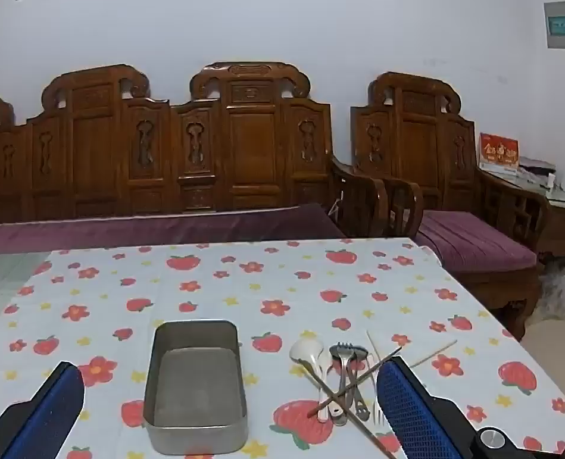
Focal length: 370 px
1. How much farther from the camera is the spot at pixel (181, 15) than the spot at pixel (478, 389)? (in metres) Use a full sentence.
The extra depth of the spot at pixel (181, 15) over the spot at pixel (478, 389) is 0.91 meters.
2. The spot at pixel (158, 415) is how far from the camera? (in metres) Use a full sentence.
The scene depth at the spot at pixel (158, 415) is 0.41 meters.
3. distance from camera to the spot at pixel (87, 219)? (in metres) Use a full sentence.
In this image, the depth of the spot at pixel (87, 219) is roughly 1.40 meters.
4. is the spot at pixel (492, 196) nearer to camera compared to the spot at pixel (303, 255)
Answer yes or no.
No.
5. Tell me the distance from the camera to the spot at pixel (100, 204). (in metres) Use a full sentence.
The image puts the spot at pixel (100, 204) at a depth of 1.46 meters.
